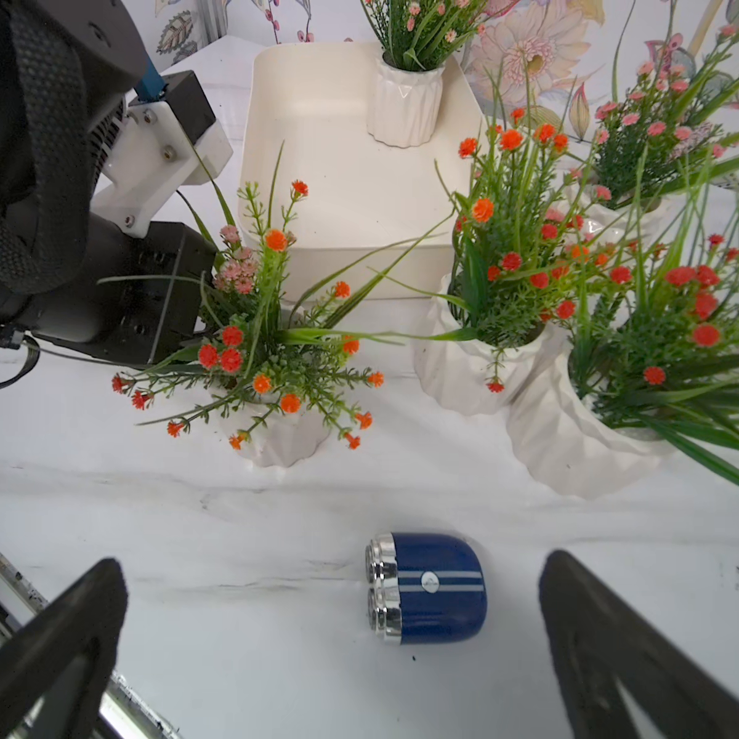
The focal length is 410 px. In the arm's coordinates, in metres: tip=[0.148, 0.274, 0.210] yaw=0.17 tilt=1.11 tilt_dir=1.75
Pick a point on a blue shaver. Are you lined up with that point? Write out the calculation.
Blue shaver: at (426, 588)
Going straight down, the gripper lands at: (334, 651)
Error right in the picture ≈ 0.056 m
Error up in the picture ≈ 0.028 m
Picture right, in the arm's axes = (cos(yaw), sin(yaw)) = (cos(0.17), sin(0.17)) = (0.986, 0.169)
Picture up, in the arm's axes = (-sin(yaw), cos(yaw)) = (-0.169, 0.986)
Move = error right × picture right + error up × picture up = 0.056 × (0.986, 0.169) + 0.028 × (-0.169, 0.986) = (0.050, 0.037) m
Goal = tip + move = (0.148, 0.274) + (0.050, 0.037) = (0.198, 0.311) m
Distance to move = √(0.050² + 0.037²) = 0.062 m
Lined up (within 0.02 m)? 0.062 ≥ 0.02, so no
